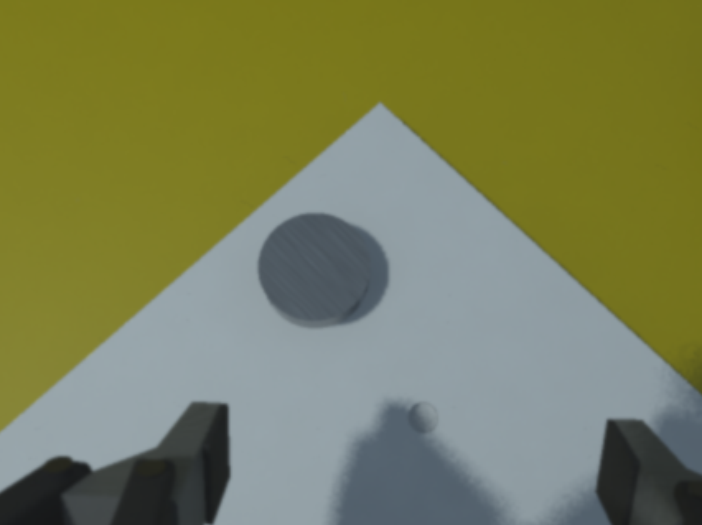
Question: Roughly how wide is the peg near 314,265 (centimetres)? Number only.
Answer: 4

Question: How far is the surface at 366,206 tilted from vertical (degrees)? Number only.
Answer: 90

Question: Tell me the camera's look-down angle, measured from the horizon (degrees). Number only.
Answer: 74

